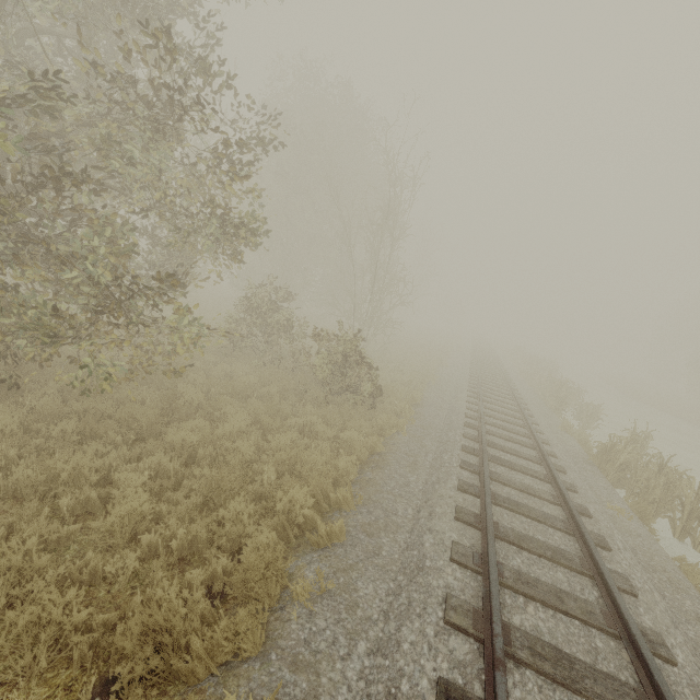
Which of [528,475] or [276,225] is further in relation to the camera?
[276,225]

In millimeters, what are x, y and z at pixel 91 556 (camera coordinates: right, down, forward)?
(-2875, 2292, 3891)

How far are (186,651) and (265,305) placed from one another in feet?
34.9

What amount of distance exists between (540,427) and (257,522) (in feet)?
35.2

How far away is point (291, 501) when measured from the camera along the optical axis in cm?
540

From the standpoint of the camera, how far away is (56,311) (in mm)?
5523

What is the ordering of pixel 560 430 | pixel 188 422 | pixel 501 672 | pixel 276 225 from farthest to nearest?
pixel 276 225, pixel 560 430, pixel 188 422, pixel 501 672

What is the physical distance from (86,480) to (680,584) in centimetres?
917

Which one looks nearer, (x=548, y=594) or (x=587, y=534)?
(x=548, y=594)

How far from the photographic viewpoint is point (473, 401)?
1303 cm

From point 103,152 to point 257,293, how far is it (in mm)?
6042

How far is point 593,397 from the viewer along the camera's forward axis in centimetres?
2852

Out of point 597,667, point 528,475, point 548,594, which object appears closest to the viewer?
point 597,667

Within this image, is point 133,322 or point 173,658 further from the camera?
point 133,322

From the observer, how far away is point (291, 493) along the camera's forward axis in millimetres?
5250

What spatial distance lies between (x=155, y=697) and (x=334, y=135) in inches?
1086

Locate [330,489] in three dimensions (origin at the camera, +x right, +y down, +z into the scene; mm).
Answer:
(-317, 2307, 5789)

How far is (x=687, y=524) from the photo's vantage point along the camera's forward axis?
314 inches

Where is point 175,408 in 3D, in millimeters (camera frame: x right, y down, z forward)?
(-3787, 1270, 7598)

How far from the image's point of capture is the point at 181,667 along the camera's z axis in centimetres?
304

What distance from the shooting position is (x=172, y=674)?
313 cm
